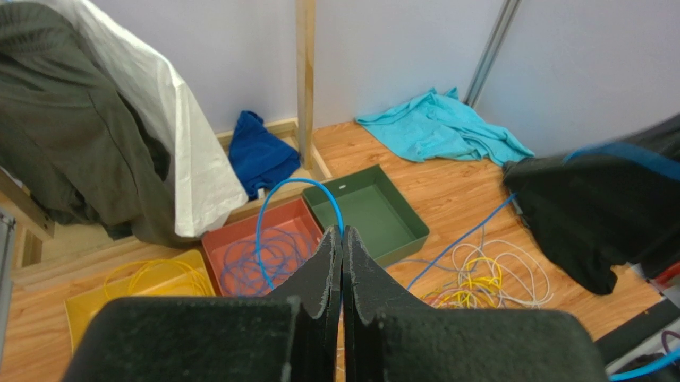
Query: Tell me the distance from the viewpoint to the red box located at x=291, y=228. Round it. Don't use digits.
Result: Seventy centimetres.
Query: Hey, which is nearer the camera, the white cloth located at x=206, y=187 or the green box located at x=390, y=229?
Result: The white cloth.
